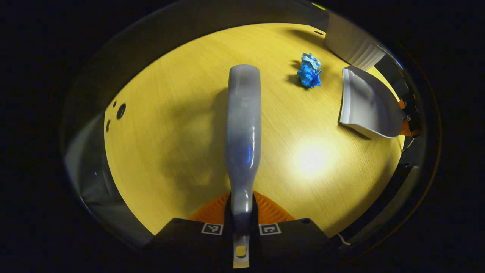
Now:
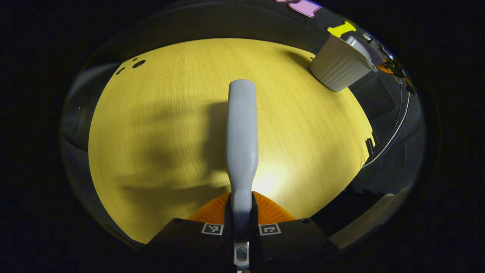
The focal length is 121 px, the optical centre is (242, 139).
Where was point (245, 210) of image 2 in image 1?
on the gripper
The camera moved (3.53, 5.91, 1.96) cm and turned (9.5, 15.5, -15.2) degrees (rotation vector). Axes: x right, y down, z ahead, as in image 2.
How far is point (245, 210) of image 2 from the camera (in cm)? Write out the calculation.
Same point in image 1: it moves with the camera, so can't triangulate
Depth by eye ~ 8.7 cm
